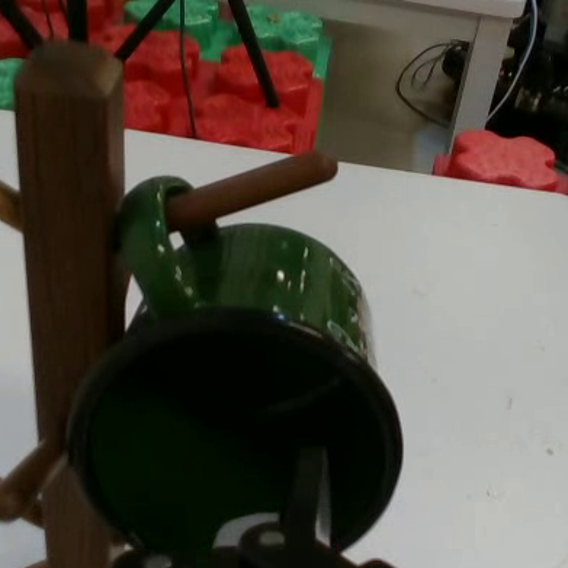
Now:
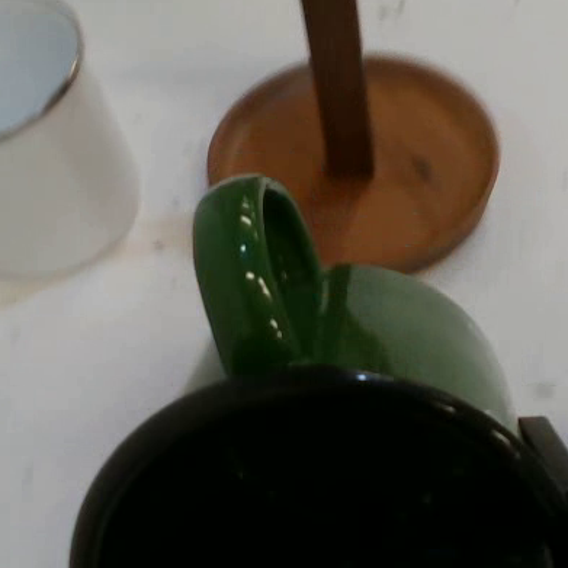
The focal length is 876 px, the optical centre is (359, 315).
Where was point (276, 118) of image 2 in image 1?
out of view
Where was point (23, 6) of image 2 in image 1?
out of view
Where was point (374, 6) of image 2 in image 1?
hidden
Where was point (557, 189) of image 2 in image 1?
out of view
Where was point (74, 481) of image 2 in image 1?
out of view
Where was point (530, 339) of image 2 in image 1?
out of view
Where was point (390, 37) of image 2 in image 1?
hidden
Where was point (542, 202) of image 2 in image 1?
out of view
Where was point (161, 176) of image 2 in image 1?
out of view
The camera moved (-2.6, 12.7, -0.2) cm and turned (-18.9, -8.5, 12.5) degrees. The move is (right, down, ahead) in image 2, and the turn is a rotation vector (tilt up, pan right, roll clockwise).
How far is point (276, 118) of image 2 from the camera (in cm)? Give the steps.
In image 1: out of view, so can't triangulate
Depth by eye ≈ 46.9 cm
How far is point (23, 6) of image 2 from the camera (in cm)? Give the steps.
In image 1: out of view, so can't triangulate
Depth by eye ≈ 40.7 cm
